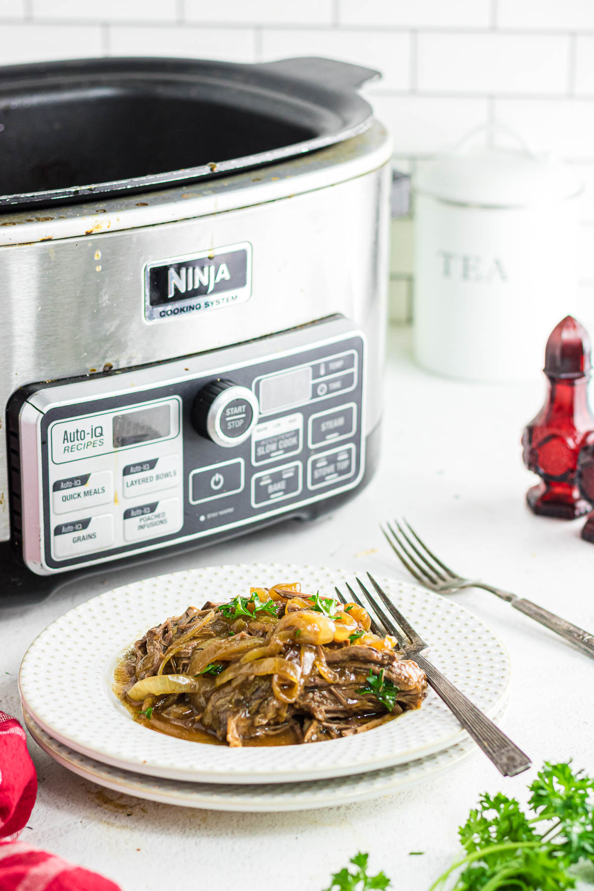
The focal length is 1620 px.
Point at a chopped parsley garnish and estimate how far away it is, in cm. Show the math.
Pixel: (242, 607)
Opposite edges: (219, 609), (277, 604)
Apparent size = sqrt((277 - 219)**2 + (609 - 604)**2) = 58 px
Actual size ~ 2.7 cm
Distance from the camera = focal length * actual size / apparent size = 1620 * 2.7 / 58 = 75.4 cm
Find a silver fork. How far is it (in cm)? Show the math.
Pixel: (441, 684)
Opposite edges: (357, 579), (519, 771)
Apparent size = sqrt((519 - 357)**2 + (771 - 579)**2) = 251 px
Actual size ~ 10.9 cm
Distance from the camera = focal length * actual size / apparent size = 1620 * 10.9 / 251 = 70.4 cm
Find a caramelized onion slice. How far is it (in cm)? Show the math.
Pixel: (162, 686)
Opposite edges: (127, 691), (195, 681)
Apparent size = sqrt((195 - 127)**2 + (691 - 681)**2) = 69 px
Actual size ~ 3.1 cm
Distance from the camera = focal length * actual size / apparent size = 1620 * 3.1 / 69 = 72.8 cm
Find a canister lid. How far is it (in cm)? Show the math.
Pixel: (498, 179)
Opposite edges: (414, 177), (580, 182)
Apparent size = sqrt((580 - 414)**2 + (182 - 177)**2) = 166 px
Actual size ~ 11.9 cm
Distance from the camera = focal length * actual size / apparent size = 1620 * 11.9 / 166 = 116.1 cm
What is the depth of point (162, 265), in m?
0.80
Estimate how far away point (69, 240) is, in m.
0.77
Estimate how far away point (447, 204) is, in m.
1.17
